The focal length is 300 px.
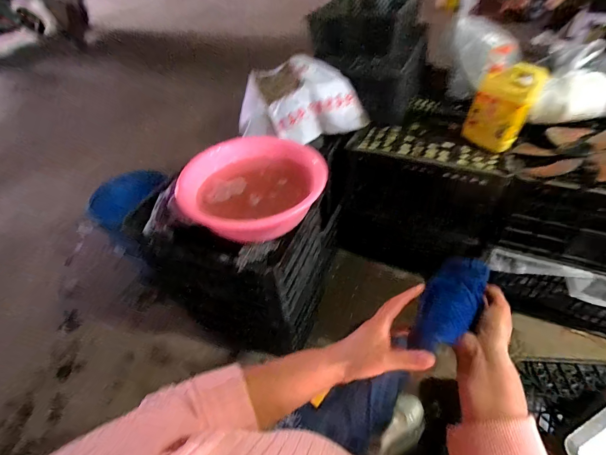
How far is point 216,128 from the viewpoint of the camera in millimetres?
1408

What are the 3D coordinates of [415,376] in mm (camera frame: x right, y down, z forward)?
(360, 476, 958)

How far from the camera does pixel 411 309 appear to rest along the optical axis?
3.496 ft

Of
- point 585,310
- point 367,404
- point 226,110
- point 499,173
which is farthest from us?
point 226,110

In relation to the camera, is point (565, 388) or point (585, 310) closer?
point (565, 388)

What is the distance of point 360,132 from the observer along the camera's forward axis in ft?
3.394

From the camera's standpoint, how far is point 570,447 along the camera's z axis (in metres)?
0.517

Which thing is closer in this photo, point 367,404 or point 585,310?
point 367,404

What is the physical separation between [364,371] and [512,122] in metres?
0.840

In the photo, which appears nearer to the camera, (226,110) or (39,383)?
(39,383)

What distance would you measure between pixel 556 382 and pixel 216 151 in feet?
3.310

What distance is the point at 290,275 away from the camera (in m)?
0.788

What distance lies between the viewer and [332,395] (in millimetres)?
501

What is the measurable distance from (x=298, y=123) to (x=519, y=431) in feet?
2.922

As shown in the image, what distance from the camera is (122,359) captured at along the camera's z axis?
1055mm

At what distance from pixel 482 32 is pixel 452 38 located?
9.5 centimetres

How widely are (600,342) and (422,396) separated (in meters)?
0.614

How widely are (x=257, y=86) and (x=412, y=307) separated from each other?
0.919 meters

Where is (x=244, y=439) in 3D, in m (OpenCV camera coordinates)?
(-0.052, 0.189, 0.264)

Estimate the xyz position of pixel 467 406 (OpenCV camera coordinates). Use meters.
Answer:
(0.188, 0.204, 0.343)

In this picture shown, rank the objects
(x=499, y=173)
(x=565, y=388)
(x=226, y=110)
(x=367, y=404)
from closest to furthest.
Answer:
(x=367, y=404) → (x=565, y=388) → (x=499, y=173) → (x=226, y=110)

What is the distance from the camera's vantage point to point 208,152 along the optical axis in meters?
0.792

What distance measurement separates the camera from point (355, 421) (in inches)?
19.65
